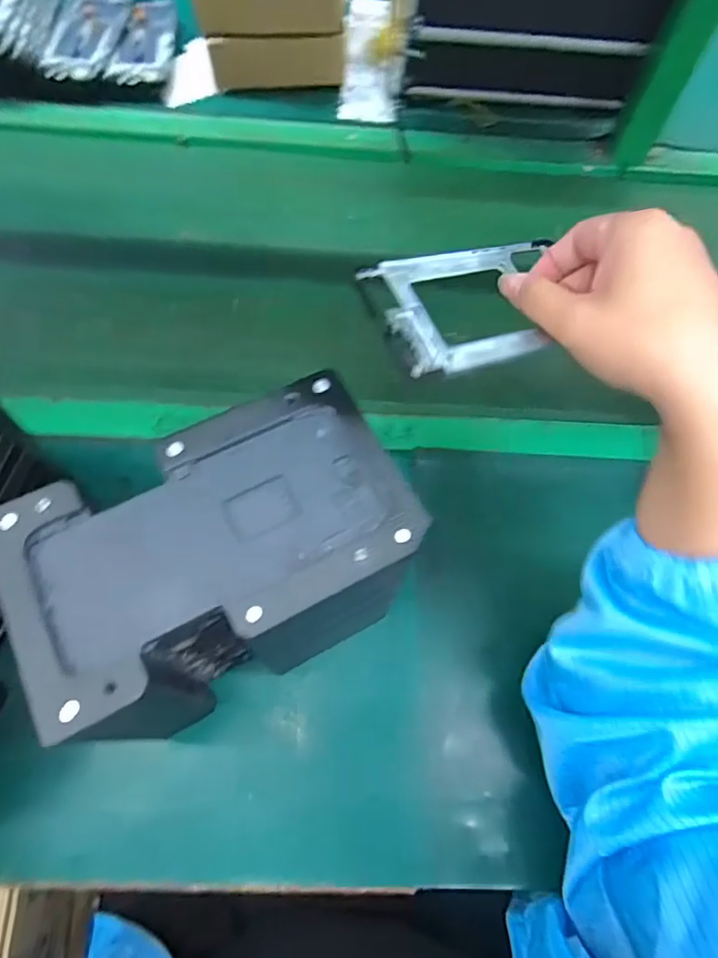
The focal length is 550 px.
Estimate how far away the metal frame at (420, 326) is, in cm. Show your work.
Edge pixels: (356, 272), (550, 245)
True size ≈ 11.2 cm
Size in pixels = √((550 − 356)² + (272 − 245)²) = 196 px
Depth = focal length × true size ÷ size in pixels = 550 × 11.2 ÷ 196 = 31.4 cm
